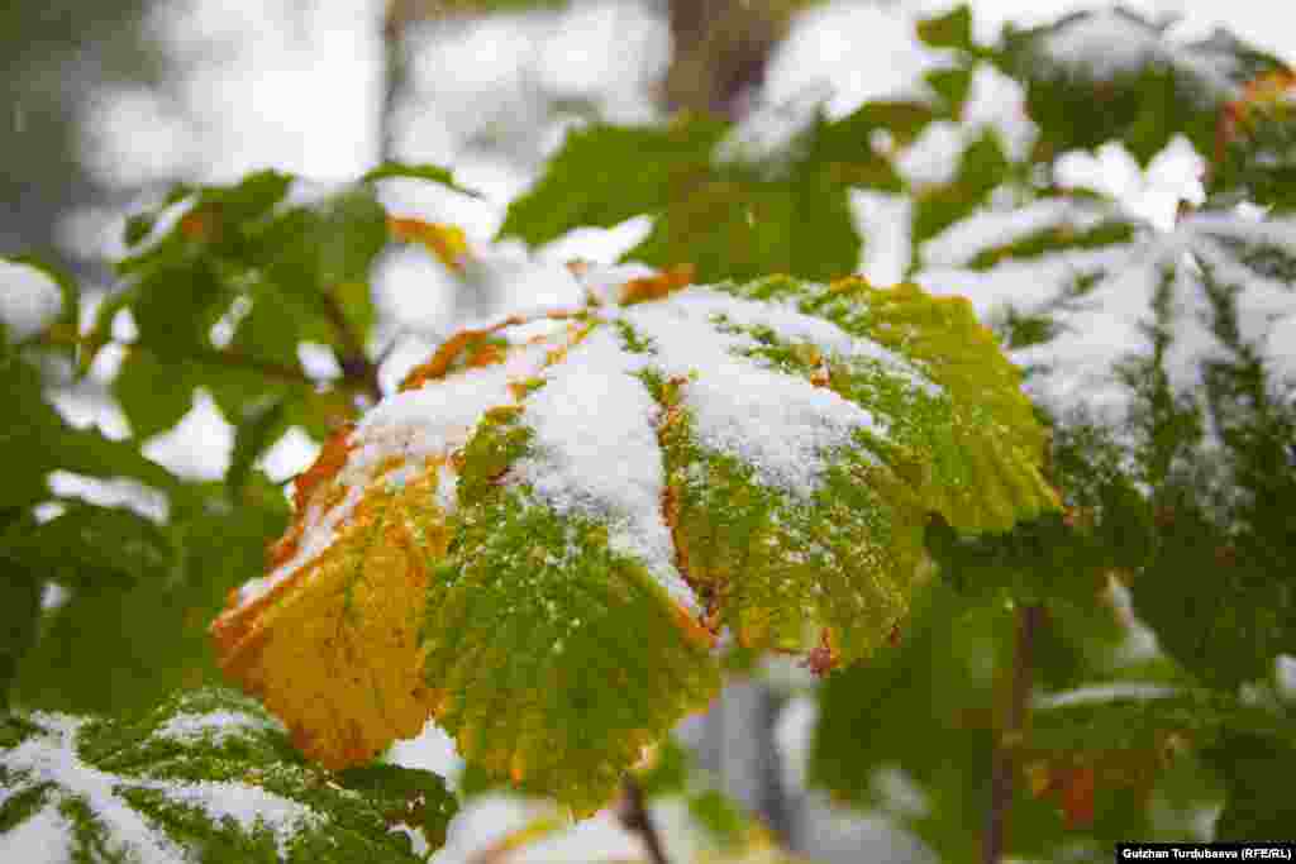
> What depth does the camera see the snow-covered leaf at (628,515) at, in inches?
8.9 in
